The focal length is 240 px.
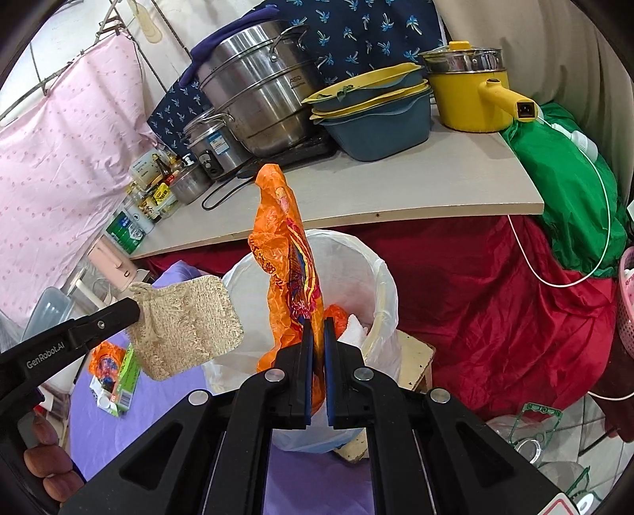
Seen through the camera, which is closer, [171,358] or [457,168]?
[171,358]

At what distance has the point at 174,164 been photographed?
39.58 inches

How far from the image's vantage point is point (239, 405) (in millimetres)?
62

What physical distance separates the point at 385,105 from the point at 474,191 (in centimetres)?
18.5

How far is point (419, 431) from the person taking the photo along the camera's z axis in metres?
0.061

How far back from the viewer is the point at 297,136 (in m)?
0.509

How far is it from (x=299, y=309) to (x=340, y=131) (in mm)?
346

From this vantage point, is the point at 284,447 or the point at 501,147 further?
the point at 501,147

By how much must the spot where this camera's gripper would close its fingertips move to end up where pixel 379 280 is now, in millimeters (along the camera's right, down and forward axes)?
(58, -23, 104)

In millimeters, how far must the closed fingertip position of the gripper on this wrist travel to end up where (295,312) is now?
20

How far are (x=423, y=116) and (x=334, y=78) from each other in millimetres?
532

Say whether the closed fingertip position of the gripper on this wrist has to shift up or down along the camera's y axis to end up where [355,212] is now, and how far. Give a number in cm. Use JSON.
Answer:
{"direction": "up", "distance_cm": 10.6}

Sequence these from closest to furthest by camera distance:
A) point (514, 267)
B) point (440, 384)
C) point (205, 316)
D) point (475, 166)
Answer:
point (205, 316) → point (475, 166) → point (514, 267) → point (440, 384)

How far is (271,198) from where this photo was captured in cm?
14.7

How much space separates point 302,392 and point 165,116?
1.414 meters

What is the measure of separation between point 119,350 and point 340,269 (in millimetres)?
477

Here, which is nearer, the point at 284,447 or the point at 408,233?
the point at 284,447

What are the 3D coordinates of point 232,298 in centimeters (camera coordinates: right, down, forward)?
(-12.8, 4.8, 34.7)

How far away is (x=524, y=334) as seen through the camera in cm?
39.5

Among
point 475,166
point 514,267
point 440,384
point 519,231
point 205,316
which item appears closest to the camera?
point 205,316

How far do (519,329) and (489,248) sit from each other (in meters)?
0.223

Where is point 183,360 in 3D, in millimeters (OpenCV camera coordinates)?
(-109, 76, 166)

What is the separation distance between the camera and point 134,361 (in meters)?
0.346

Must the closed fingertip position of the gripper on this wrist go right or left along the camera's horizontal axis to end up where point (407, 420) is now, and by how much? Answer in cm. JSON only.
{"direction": "right", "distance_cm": 2.3}

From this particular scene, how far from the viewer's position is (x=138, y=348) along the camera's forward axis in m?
0.141

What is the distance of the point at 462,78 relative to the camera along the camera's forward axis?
10.35 inches

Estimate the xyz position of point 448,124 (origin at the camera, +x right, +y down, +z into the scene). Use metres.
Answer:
(0.254, -0.278, 0.375)
